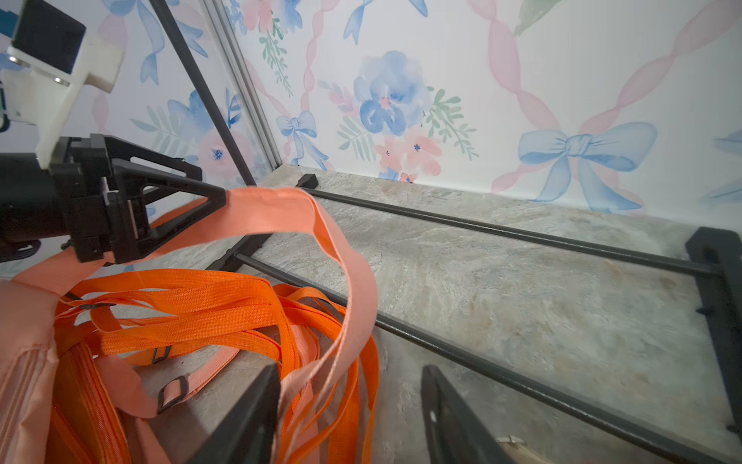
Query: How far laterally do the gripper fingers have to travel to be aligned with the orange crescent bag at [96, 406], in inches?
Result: Left by 9.3 in.
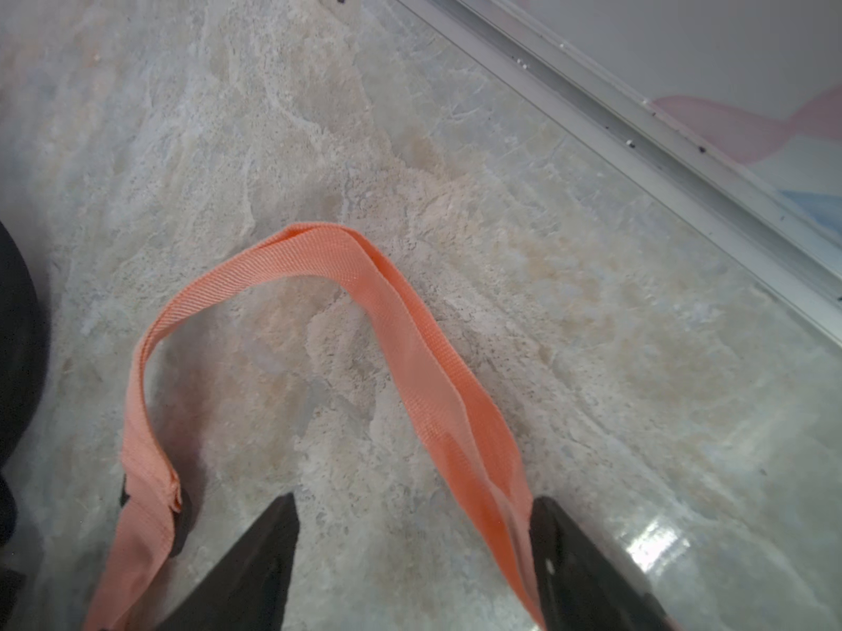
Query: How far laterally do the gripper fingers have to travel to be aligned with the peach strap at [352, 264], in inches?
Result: Left by 1.2 in.
